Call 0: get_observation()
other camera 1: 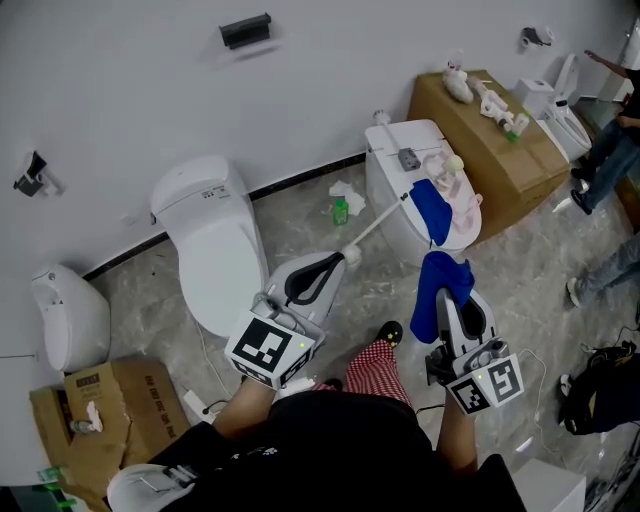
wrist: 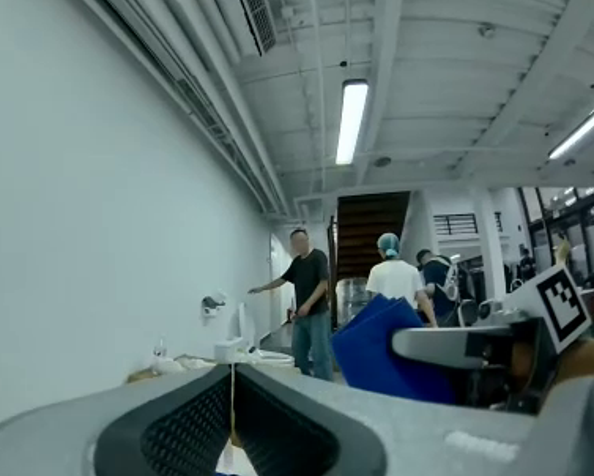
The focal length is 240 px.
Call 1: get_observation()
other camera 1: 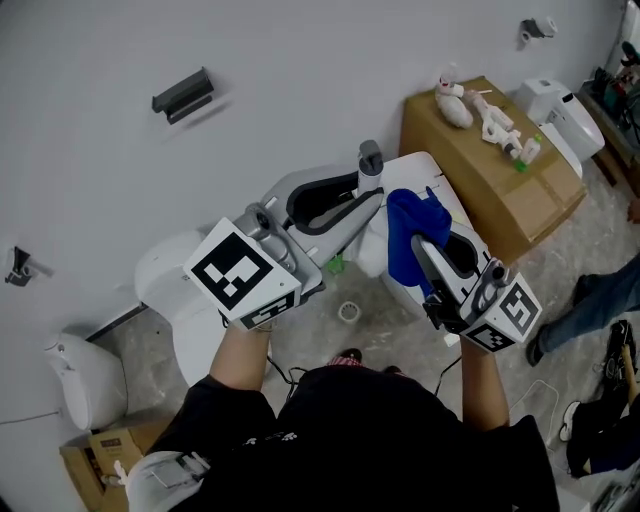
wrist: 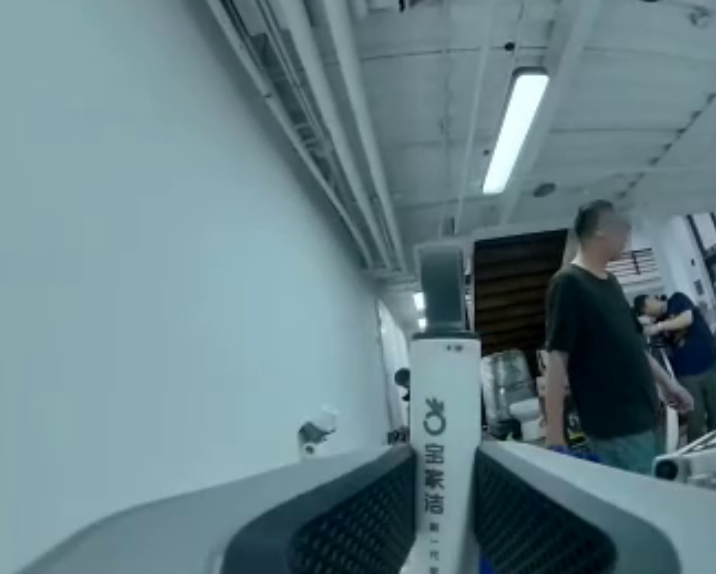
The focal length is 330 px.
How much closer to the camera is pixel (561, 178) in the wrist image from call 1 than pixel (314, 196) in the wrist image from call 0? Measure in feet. 3.5
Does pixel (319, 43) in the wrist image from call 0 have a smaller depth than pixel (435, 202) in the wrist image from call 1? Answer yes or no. yes
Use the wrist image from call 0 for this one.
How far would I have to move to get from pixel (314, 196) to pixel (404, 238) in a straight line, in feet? 6.7
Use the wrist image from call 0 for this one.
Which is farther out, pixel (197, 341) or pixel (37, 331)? pixel (197, 341)
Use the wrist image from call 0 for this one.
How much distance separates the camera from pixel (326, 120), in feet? 8.4
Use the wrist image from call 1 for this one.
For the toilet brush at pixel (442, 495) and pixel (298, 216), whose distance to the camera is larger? pixel (298, 216)
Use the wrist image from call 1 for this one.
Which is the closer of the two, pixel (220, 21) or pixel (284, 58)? pixel (220, 21)
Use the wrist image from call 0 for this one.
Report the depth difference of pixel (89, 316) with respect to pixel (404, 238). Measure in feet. -12.7
